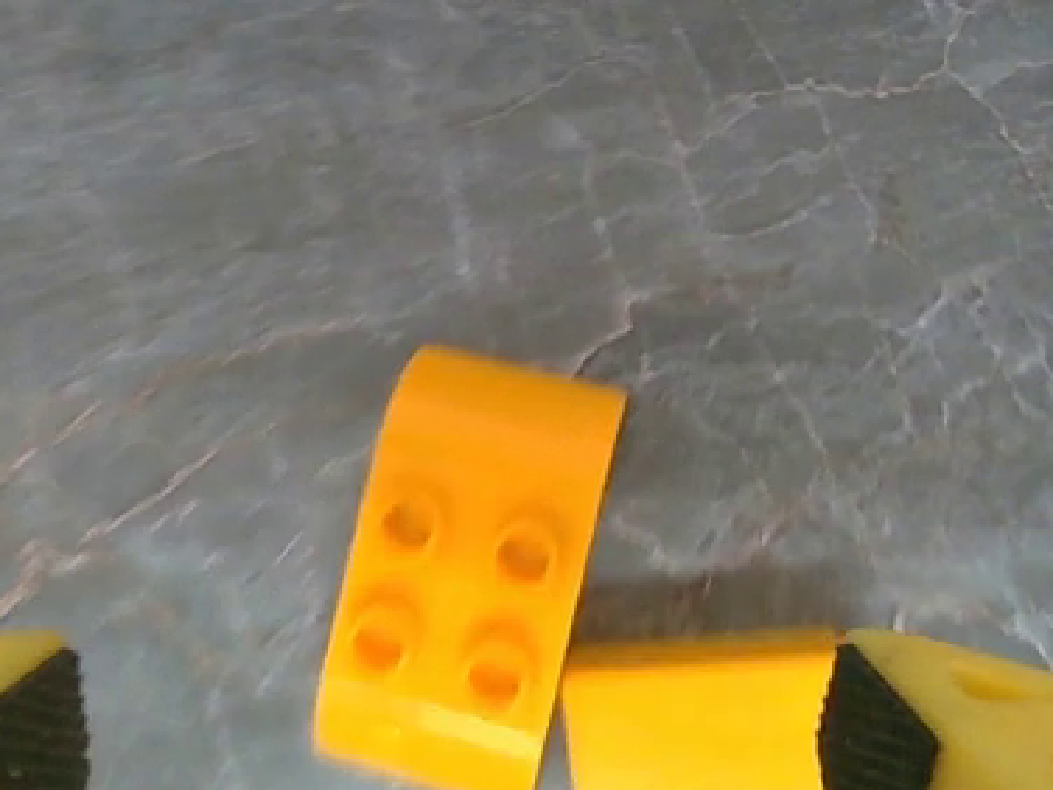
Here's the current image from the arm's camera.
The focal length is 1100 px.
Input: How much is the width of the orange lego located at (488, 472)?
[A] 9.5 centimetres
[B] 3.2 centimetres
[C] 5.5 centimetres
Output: B
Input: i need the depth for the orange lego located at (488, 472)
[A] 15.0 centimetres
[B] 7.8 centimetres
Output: A
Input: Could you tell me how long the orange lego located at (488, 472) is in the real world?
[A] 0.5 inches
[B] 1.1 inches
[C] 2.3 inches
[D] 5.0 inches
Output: C
